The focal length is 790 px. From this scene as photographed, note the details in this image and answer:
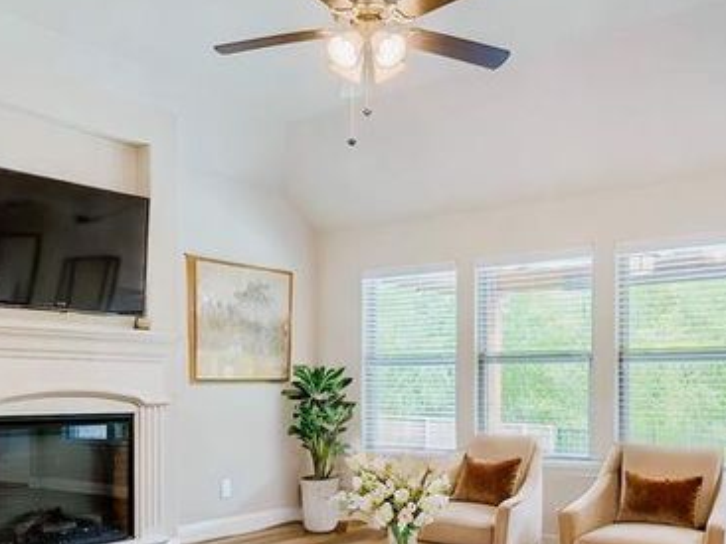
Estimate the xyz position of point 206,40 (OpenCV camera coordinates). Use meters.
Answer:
(-0.96, -1.36, 4.95)

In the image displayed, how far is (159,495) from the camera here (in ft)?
17.3

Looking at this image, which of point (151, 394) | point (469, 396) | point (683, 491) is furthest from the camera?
point (469, 396)

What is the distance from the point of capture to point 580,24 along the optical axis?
4677mm

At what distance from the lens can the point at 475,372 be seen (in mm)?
6404

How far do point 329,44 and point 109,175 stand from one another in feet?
8.55

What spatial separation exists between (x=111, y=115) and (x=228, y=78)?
820 millimetres

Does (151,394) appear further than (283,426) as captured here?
No

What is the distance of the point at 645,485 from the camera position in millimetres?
4448

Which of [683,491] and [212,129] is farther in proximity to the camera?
[212,129]

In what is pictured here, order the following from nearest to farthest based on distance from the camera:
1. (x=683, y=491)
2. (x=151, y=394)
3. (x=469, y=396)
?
(x=683, y=491) → (x=151, y=394) → (x=469, y=396)

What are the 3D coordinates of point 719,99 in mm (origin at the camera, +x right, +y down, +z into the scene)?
(2092, -982, 4921)

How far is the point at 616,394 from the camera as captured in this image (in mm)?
5653

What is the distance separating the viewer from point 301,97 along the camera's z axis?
235 inches

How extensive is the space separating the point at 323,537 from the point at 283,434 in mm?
1035

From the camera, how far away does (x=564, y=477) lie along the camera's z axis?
5.76 metres

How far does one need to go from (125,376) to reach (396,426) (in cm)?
260

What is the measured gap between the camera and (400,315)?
6.91m

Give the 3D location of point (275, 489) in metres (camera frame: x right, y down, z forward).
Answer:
(-0.78, 1.93, 6.70)

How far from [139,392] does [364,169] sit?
2.61 meters

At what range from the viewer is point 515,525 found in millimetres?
4553

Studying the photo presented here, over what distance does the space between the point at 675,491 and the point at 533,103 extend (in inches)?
104
